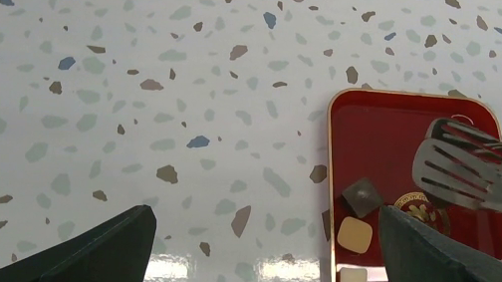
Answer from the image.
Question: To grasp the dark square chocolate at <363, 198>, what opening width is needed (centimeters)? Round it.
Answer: 3

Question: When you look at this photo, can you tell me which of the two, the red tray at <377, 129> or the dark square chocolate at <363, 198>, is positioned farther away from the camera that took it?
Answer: red tray

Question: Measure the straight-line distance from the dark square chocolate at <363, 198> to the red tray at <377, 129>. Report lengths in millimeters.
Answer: 81

